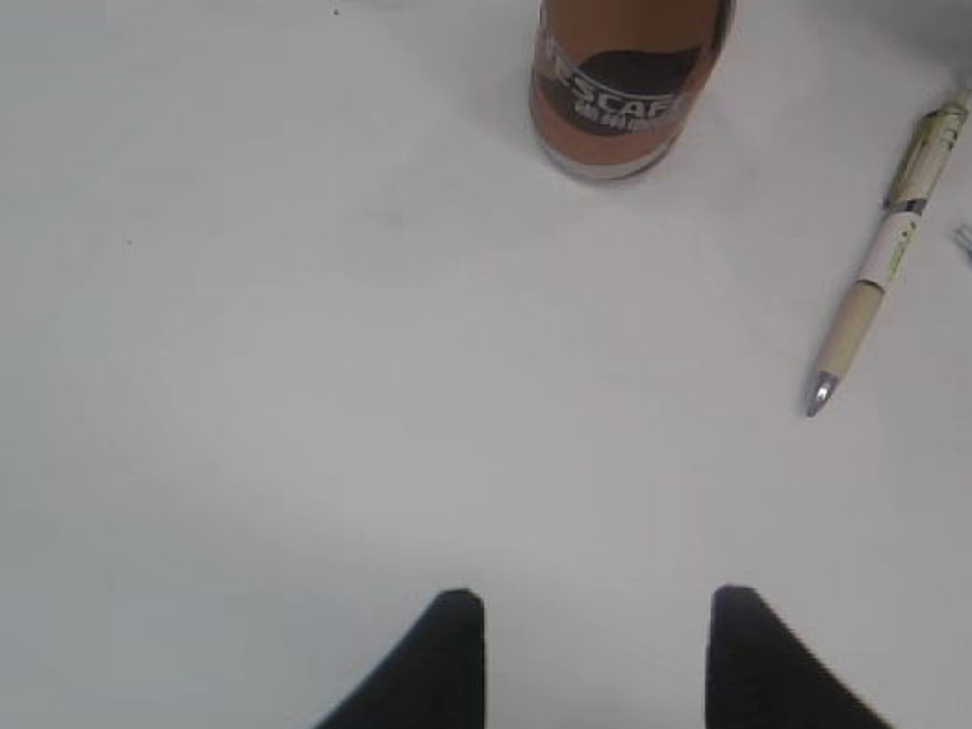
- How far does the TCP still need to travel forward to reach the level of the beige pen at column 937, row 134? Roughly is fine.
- Looks like 27 centimetres.
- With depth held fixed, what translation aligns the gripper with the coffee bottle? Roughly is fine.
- Shift it 1 centimetre right and 7 centimetres up.
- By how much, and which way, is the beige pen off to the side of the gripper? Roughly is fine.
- Roughly 13 centimetres right for the beige pen.
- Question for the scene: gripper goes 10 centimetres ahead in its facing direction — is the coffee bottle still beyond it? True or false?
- True
